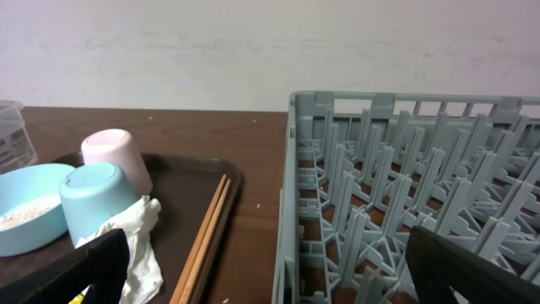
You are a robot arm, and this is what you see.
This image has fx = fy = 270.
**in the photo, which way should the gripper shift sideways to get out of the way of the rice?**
right

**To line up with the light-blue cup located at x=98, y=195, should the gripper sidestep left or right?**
left

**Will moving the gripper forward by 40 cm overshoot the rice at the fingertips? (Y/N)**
Y

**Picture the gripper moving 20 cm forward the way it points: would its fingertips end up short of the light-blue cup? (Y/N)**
N

